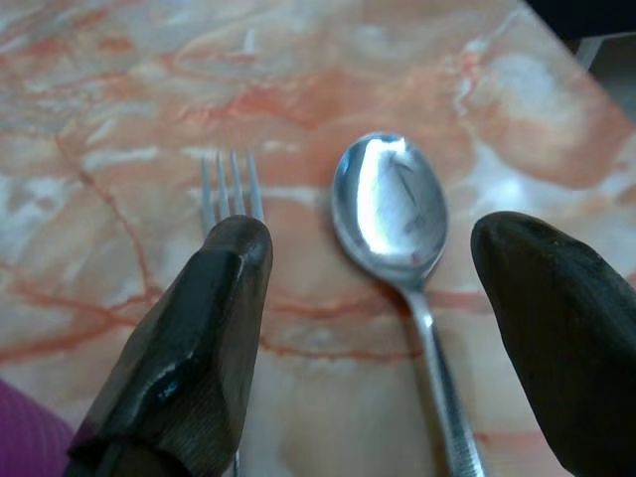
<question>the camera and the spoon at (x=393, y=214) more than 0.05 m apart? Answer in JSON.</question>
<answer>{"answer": true}</answer>
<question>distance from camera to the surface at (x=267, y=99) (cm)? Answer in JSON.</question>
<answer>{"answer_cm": 19.9}</answer>
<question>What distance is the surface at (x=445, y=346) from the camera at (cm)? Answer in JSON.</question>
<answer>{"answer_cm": 11.3}</answer>
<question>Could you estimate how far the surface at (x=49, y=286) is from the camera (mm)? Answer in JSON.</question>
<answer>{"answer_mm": 141}</answer>
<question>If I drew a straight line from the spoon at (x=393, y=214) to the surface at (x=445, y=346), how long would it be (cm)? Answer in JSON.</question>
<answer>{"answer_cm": 4.6}</answer>
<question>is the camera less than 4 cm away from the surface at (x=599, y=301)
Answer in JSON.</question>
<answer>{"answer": false}</answer>
